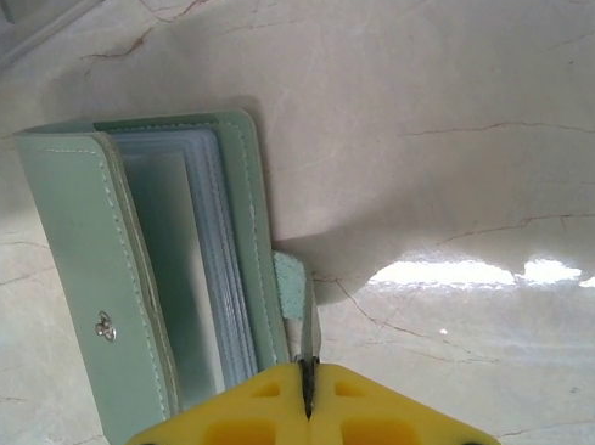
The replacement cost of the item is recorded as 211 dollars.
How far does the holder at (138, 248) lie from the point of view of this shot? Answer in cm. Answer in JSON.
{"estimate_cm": 11}
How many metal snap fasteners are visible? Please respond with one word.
One
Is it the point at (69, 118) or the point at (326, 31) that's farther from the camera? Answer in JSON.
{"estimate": "point at (69, 118)"}
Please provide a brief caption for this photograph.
Open green card holder on a marbled surface
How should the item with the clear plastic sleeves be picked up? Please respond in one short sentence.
It should be gripped gently by its outer cover so that the plastic sleeves are not bent or creased.
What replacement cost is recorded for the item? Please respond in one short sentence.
The recorded replacement cost is 211 dollars.
